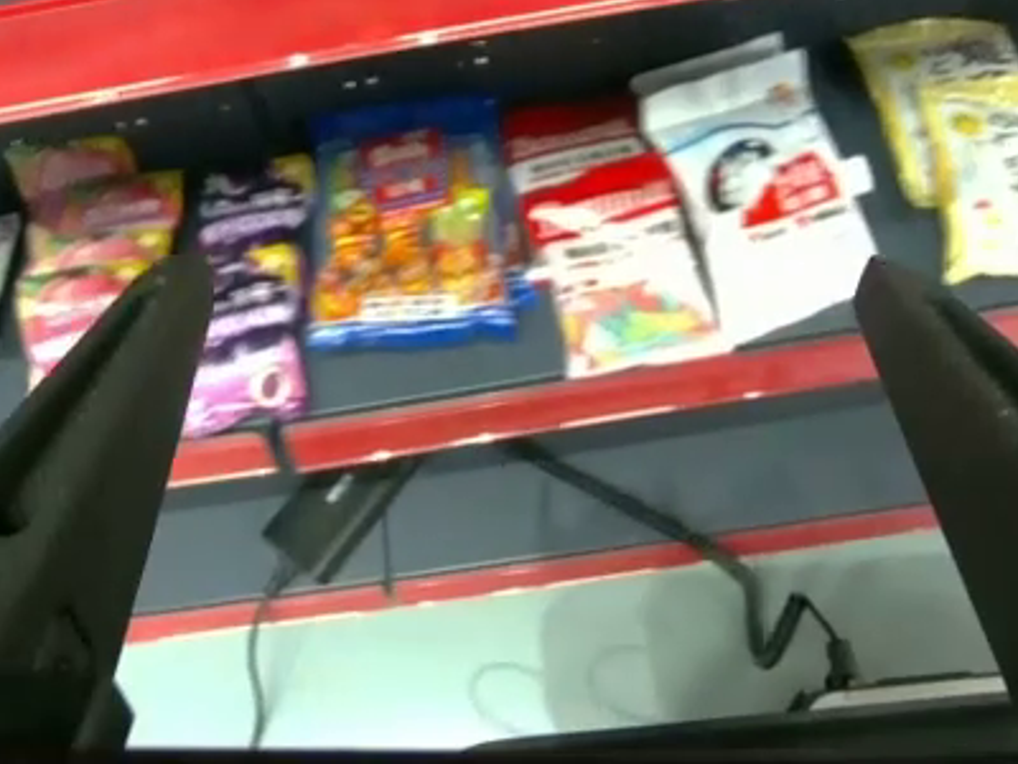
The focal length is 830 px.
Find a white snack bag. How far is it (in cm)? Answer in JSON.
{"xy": [736, 128], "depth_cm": 67.0}
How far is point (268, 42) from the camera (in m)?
0.300
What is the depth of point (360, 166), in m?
0.716
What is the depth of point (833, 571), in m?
1.035
